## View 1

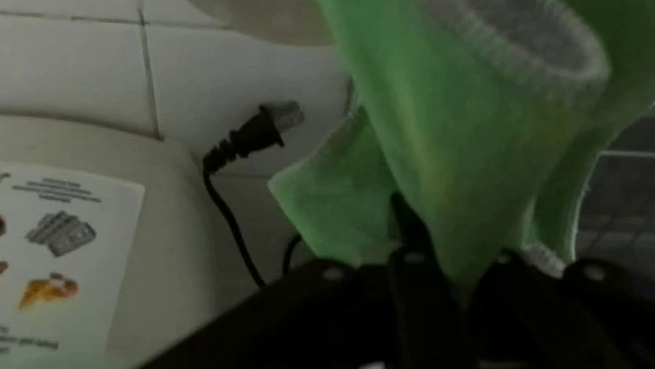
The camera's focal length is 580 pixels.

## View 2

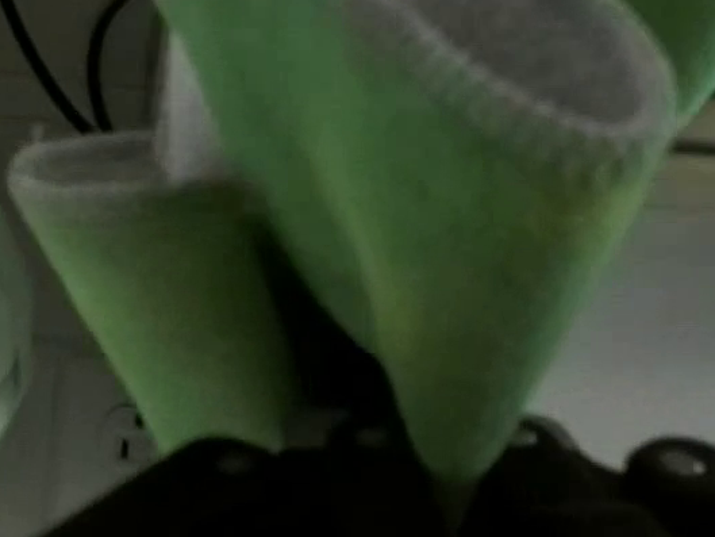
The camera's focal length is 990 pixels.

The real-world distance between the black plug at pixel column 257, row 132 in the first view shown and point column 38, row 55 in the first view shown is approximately 12 cm.
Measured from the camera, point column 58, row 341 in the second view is 40 cm away.
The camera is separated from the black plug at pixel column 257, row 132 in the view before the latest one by 32 cm.
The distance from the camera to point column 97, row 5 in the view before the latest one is 28 cm.
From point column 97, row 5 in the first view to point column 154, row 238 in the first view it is 12 cm.
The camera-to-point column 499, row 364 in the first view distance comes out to 10 cm.
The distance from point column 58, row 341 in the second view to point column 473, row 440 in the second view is 31 cm.
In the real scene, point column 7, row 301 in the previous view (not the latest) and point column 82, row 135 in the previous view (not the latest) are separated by 11 cm, point to point.
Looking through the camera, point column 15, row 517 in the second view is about 37 cm away.
